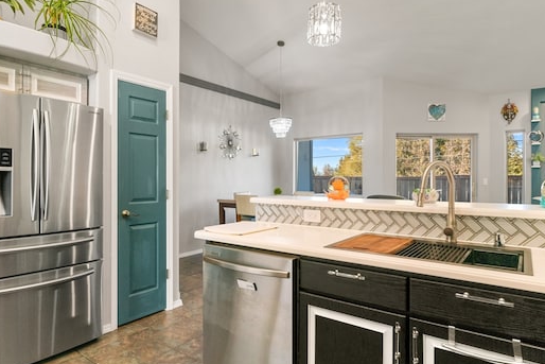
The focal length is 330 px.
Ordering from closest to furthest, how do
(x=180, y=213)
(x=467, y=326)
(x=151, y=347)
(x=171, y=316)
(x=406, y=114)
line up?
1. (x=467, y=326)
2. (x=151, y=347)
3. (x=171, y=316)
4. (x=180, y=213)
5. (x=406, y=114)

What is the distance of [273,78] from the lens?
700 centimetres

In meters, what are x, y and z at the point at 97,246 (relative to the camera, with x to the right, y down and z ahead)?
(-1.37, 0.50, 2.53)

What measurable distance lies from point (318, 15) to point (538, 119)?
5666 mm

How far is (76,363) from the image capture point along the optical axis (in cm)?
225

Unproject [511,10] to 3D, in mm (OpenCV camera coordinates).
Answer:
(2867, -2069, 4001)

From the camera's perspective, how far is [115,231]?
2.75 metres

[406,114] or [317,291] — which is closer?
[317,291]

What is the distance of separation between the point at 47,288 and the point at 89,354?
1.92ft

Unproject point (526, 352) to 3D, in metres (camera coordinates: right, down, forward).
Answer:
(0.85, 0.57, 1.16)

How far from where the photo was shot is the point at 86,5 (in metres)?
2.66

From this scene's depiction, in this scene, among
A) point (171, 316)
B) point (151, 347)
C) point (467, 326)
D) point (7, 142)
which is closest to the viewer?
point (467, 326)

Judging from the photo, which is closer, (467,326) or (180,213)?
(467,326)

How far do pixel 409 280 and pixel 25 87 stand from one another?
2803mm

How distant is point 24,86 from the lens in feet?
7.68

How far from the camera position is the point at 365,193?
6594mm

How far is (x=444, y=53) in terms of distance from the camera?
5.20 meters

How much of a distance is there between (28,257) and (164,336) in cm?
118

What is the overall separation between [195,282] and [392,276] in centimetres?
312

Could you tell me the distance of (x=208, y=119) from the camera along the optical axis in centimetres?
584

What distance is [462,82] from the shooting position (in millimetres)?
6075

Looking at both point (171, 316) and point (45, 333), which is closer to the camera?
point (45, 333)

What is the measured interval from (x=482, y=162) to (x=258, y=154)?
440 centimetres
